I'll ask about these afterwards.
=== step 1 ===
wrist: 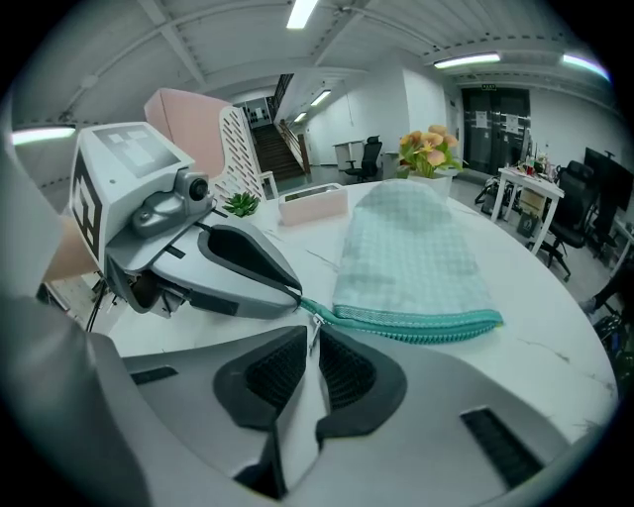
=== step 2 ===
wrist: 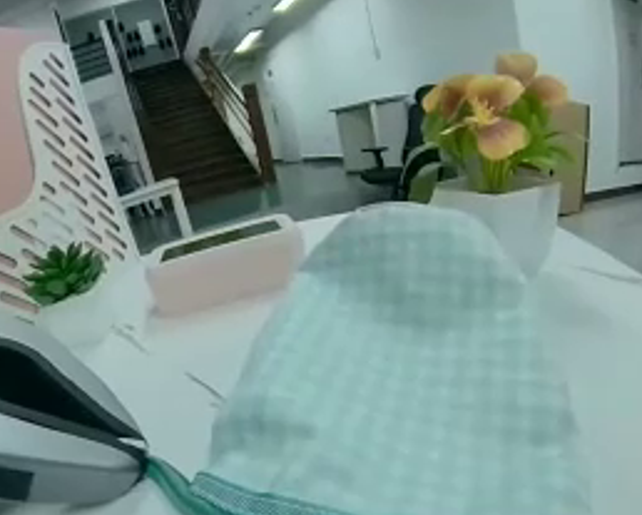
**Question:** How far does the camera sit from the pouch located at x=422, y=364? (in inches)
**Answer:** Roughly 6.2 inches.

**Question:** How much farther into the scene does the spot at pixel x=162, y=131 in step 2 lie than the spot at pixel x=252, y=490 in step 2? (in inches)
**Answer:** It's 178.5 inches farther away.

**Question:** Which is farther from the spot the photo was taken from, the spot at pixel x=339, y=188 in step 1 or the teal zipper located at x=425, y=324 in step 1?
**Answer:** The spot at pixel x=339, y=188 in step 1.

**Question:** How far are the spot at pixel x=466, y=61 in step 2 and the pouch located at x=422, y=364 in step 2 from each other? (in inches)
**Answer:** approx 142.8 inches

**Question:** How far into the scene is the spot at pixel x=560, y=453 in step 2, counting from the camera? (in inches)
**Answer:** 4.4 inches or so.

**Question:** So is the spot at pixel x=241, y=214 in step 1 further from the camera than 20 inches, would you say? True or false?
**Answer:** False

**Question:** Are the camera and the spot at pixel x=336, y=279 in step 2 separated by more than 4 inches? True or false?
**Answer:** True

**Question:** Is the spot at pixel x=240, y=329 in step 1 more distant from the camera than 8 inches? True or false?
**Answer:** False

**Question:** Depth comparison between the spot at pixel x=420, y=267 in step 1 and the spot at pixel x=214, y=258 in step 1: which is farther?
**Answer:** The spot at pixel x=420, y=267 in step 1 is further away.

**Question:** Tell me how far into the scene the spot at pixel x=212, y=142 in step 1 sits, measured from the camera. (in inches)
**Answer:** It's 9.4 inches away.

